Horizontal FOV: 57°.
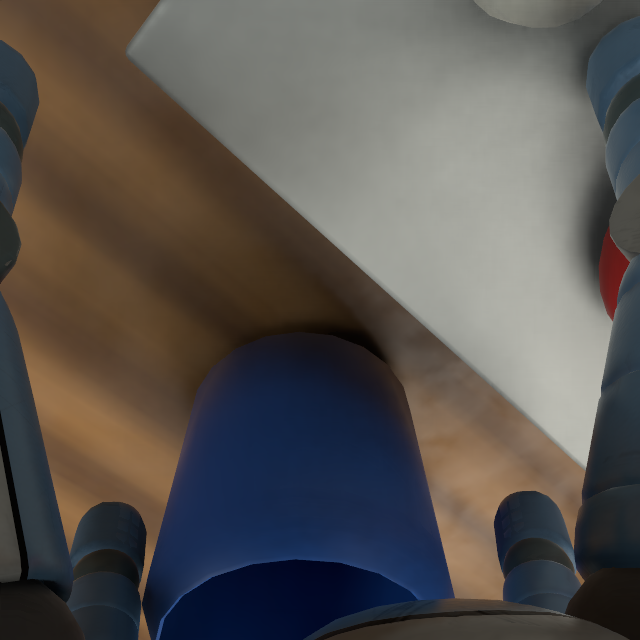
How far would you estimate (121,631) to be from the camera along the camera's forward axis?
0.463 feet

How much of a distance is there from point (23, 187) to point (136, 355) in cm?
7.1

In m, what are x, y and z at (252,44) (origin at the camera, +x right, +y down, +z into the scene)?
(-0.014, -0.057, 0.122)

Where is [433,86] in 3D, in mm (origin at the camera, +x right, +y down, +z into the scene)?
(25, -50, 127)

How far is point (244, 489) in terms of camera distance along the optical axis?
0.149 metres

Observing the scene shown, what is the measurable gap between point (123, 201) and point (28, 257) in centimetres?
4.1

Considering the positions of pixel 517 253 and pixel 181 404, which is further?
pixel 181 404

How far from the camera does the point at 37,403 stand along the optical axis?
0.237m

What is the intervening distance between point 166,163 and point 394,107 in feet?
0.292

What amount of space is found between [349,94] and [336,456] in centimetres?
9.1

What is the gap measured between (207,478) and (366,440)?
0.046 metres

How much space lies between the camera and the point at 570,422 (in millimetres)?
175

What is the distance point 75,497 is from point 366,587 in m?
0.138

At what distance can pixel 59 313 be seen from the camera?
0.216m

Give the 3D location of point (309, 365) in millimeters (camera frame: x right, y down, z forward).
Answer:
(-3, 15, 193)

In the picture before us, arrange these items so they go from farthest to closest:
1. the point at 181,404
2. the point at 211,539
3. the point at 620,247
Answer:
1. the point at 181,404
2. the point at 211,539
3. the point at 620,247

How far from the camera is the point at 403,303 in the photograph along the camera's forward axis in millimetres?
154

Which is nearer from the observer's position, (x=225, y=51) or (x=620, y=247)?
(x=620, y=247)

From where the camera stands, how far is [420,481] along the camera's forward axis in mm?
176

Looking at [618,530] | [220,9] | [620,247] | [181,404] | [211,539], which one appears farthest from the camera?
[181,404]

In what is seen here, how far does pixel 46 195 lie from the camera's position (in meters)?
0.194

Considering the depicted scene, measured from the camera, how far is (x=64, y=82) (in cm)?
17.6

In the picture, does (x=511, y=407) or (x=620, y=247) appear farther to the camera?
(x=511, y=407)
